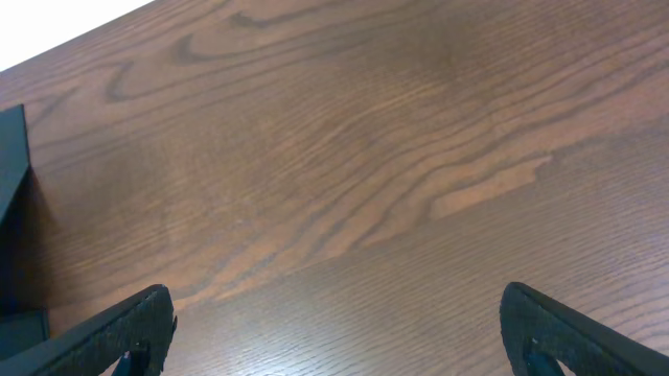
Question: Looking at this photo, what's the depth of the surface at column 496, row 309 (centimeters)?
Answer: 29.0 cm

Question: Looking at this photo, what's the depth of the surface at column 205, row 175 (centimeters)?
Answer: 35.0 cm

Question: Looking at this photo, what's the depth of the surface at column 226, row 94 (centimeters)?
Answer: 36.0 cm

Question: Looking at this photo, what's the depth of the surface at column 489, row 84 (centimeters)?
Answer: 31.9 cm

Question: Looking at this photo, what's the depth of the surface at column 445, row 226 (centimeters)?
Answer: 30.6 cm

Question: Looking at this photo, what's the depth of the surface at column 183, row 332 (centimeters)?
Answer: 32.9 cm

